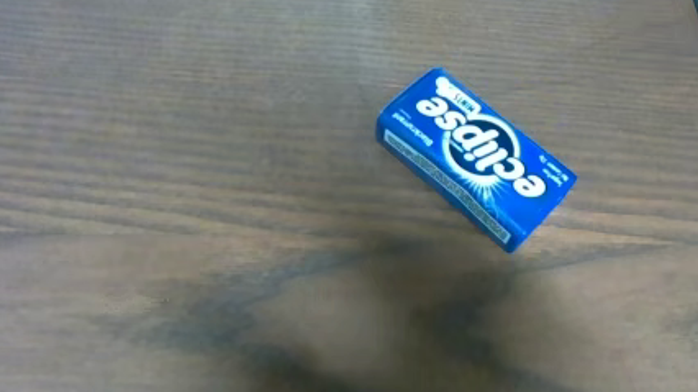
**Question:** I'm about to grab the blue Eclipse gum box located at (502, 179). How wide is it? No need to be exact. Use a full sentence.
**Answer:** To fit around the blue Eclipse gum box located at (502, 179), the fingers should spread 4 centimeters.

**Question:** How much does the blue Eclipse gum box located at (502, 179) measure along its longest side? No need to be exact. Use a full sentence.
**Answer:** A ruler laid along the blue Eclipse gum box located at (502, 179) would read about 8 centimeters.

